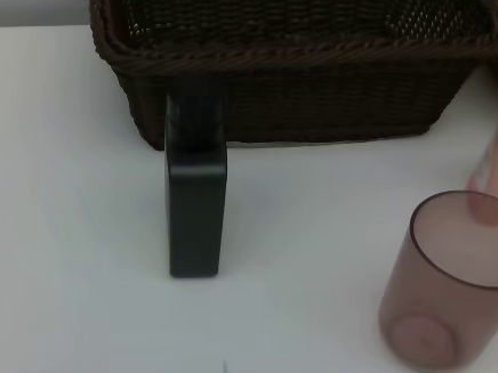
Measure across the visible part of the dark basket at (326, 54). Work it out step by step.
Real span ≈ 26.3 cm
Edge pixels: (104, 58), (487, 58)
Apparent span = 487 - 104 = 383 px
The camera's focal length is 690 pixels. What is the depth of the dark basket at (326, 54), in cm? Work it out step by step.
Distance = focal length * real span / apparent span = 690 * 26.3 / 383 = 47.4 cm
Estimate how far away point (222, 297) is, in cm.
45.7
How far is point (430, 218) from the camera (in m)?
0.386
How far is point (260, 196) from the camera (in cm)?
51.6
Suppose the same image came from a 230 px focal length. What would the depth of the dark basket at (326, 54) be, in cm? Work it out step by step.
Distance = focal length * real span / apparent span = 230 * 26.3 / 383 = 15.8 cm
